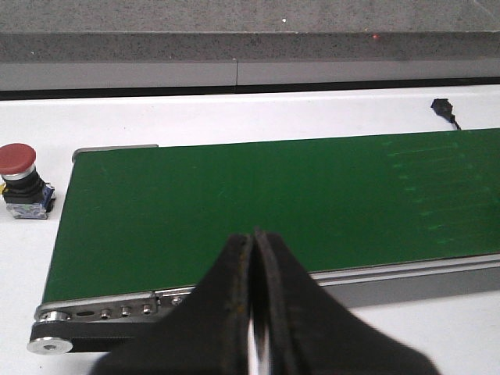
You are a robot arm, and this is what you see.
In the approach direction, what's the distance between the fingertips and the red button at pixel x=18, y=156? Use a full sentence.
=> The forward offset of the red button at pixel x=18, y=156 from the gripper's fingertips along the gripper's pointing direction is 24.1 cm.
I need to center on the red button at pixel x=18, y=156. Shift left or right? Use a full sentence.
=> In the photo, the red button at pixel x=18, y=156 is found to the left of the gripper.
